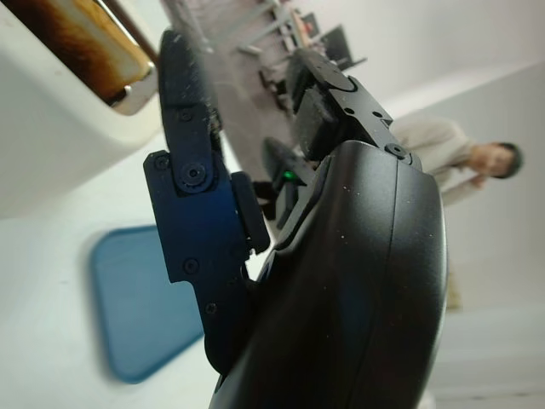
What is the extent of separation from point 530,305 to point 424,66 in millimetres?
2667

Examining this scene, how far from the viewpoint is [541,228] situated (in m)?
2.419

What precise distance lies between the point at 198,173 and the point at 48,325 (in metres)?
0.249

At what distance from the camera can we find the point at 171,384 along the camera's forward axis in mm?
293

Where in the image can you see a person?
[463,166]

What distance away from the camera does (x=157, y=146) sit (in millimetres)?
395

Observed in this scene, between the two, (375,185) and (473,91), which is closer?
(375,185)

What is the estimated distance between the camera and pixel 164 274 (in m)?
0.331

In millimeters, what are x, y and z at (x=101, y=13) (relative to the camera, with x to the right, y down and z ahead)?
(-90, -104, 139)

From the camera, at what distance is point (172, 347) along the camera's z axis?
309 millimetres

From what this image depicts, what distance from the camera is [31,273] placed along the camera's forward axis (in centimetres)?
21.7

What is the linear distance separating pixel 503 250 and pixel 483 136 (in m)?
1.180

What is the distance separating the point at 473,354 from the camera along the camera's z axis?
2.767 meters

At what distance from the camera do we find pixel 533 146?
234.3 centimetres

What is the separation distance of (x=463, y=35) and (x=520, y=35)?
485 millimetres

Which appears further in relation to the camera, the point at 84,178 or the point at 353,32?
the point at 353,32

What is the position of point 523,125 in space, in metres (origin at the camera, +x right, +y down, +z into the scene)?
(2.419, -0.708, 2.342)

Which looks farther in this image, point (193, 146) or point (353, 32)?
point (353, 32)
